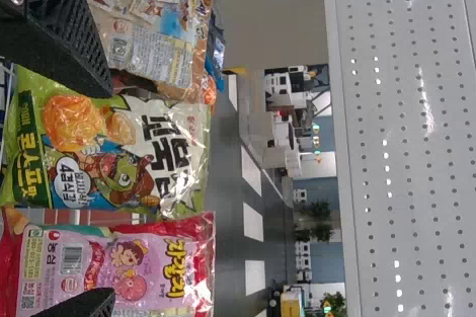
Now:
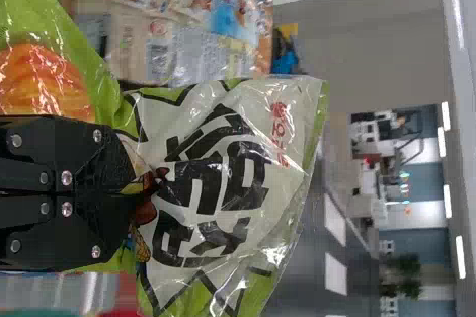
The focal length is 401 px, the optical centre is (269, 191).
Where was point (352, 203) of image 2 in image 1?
[267, 154]
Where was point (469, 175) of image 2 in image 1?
[336, 132]
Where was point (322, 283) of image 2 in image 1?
[241, 231]
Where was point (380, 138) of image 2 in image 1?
[293, 90]
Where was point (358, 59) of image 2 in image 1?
[270, 19]
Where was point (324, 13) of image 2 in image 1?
out of view
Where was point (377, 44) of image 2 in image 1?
[287, 5]
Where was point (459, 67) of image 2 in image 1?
[332, 62]
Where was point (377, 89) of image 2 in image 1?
[288, 48]
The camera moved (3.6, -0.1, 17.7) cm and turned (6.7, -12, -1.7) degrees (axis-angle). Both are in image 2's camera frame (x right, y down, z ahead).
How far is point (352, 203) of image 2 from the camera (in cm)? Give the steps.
Same point in image 1: (267, 154)
Lens distortion: small
Corrected for the turn = (267, 154) rotated by (-6.7, 12, 1.7) degrees = (352, 202)
Shift in y = 202 - 203 = -1 px, too small to triangulate
Depth by eye ~ 696.5 cm
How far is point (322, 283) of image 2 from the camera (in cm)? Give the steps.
Same point in image 1: (241, 231)
Lens distortion: small
Corrected for the turn = (241, 231) rotated by (-6.7, 12, 1.7) degrees = (324, 280)
Shift in y = 280 - 283 = -3 px, too small to triangulate
Depth by eye ~ 556.0 cm
